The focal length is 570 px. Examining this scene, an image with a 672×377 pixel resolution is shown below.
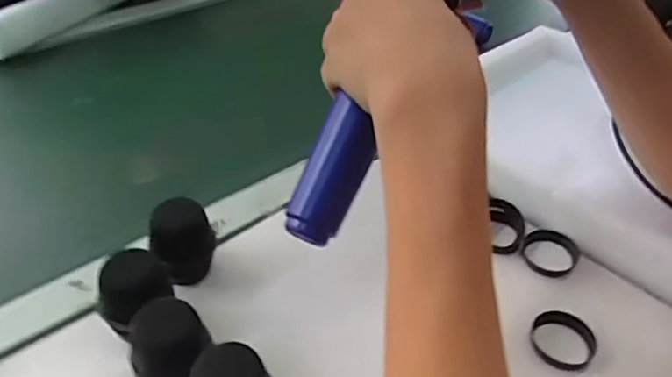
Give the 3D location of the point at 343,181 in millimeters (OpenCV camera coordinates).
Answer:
(4, -4, 318)

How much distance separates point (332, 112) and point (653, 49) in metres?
0.246

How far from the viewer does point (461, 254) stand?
0.245 metres

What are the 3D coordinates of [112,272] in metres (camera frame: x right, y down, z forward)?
(-0.143, 0.054, 0.367)

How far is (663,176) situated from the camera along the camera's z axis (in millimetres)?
434

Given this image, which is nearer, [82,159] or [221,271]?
[221,271]

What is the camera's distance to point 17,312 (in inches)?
15.72

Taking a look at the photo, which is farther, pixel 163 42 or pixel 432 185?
pixel 163 42

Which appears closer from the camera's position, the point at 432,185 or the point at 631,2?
the point at 432,185

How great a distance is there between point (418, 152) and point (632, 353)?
26.0cm

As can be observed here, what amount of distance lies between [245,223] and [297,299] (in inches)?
4.05

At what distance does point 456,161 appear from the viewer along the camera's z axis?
24.7 centimetres

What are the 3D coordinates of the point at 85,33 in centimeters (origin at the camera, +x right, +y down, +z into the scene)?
(-34.5, -21.3, 78.8)

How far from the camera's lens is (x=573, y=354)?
1.300 feet

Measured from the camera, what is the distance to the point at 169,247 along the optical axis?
0.393m

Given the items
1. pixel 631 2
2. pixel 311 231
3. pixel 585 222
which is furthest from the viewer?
pixel 585 222

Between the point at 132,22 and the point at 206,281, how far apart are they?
515 mm

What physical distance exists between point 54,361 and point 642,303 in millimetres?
417

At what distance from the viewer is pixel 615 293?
0.438 m

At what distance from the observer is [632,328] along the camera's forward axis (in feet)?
1.346

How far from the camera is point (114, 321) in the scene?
0.372 metres

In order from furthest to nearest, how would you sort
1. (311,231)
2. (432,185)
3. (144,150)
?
(144,150) → (311,231) → (432,185)

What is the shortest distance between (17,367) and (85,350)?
0.137 feet
